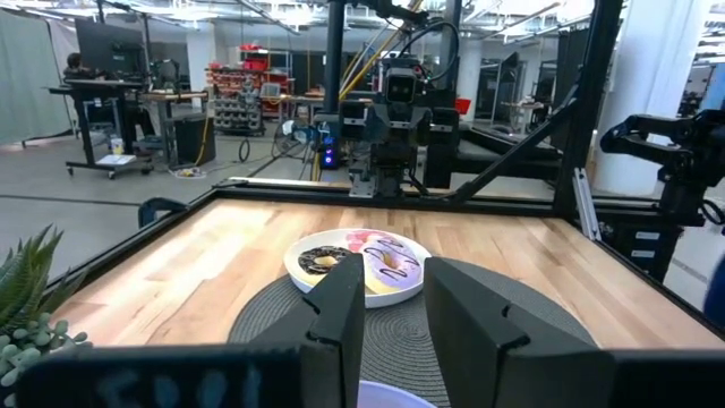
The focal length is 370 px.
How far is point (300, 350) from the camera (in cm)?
3.6
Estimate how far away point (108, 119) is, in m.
4.241
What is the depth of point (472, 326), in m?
0.072
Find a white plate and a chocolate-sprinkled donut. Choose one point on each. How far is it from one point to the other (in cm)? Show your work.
White plate: at (331, 237), depth ~ 54.5 cm
Chocolate-sprinkled donut: at (315, 265), depth ~ 46.8 cm
Gap across the image ~ 3.2 cm
Depth gap = 54.5 - 46.8 = 7.7 cm
Total distance = sqrt(gap across the image**2 + depth gap**2) = sqrt(3.2**2 + 7.7**2) = 8.3 cm
